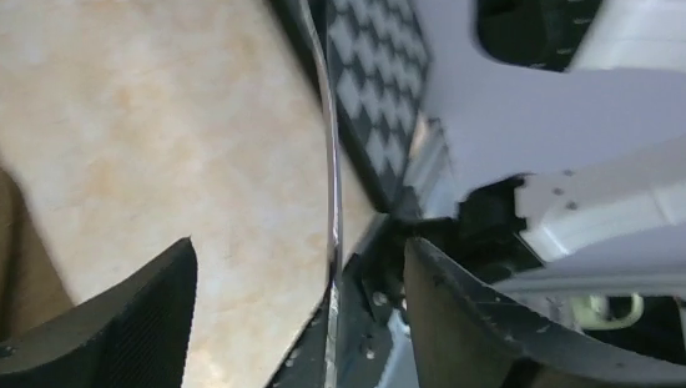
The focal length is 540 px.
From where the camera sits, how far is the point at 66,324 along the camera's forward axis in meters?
0.085

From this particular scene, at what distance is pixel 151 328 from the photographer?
3.95 inches

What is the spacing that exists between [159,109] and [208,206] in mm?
68

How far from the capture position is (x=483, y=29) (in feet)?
1.006

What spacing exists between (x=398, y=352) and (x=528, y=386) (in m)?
0.514

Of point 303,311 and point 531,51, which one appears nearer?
point 531,51

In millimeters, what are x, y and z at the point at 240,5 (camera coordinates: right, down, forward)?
(-76, -139, 390)

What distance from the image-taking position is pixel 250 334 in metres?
0.354

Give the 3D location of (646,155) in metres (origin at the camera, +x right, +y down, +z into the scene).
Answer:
(0.242, -0.031, 0.448)

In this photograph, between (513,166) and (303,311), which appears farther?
(513,166)

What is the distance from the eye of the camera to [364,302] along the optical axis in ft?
1.672

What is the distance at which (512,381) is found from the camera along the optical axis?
0.252ft

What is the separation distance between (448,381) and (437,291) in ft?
0.060

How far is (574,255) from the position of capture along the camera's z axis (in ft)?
2.875

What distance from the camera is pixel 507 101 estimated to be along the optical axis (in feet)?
2.611

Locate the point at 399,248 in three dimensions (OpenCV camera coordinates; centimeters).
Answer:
(5.6, 5.6, 55.8)

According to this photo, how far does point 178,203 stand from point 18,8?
0.130 m

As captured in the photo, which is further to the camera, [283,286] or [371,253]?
[371,253]

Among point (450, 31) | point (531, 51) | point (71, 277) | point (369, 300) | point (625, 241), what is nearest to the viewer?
point (71, 277)

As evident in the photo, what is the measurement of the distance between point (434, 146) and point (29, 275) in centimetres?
66.4

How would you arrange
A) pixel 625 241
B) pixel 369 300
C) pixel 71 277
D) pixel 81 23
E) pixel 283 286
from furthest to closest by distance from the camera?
1. pixel 625 241
2. pixel 369 300
3. pixel 283 286
4. pixel 81 23
5. pixel 71 277

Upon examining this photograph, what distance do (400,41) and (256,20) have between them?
283 mm

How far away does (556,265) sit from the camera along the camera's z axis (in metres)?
0.890
